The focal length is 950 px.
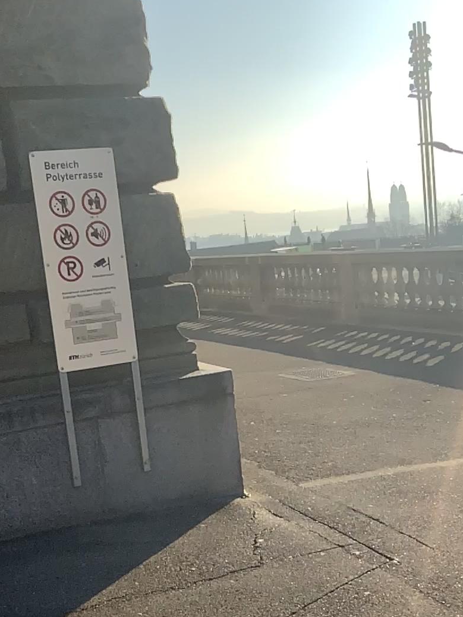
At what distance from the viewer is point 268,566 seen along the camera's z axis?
13.6ft

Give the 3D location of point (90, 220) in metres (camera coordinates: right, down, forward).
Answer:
(-0.72, -0.45, 4.83)

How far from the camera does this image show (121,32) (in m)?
5.05

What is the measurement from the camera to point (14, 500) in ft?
15.7

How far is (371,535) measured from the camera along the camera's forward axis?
4.51 metres

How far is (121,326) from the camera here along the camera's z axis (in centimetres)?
488

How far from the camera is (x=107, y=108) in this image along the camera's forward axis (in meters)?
5.01

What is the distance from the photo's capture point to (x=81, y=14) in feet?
16.2

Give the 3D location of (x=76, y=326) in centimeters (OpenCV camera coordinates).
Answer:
(-79, 9, 486)

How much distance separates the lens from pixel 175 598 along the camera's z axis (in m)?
3.86

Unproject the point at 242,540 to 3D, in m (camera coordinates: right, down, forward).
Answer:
(0.05, 1.12, 4.52)

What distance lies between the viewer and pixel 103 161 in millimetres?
4834
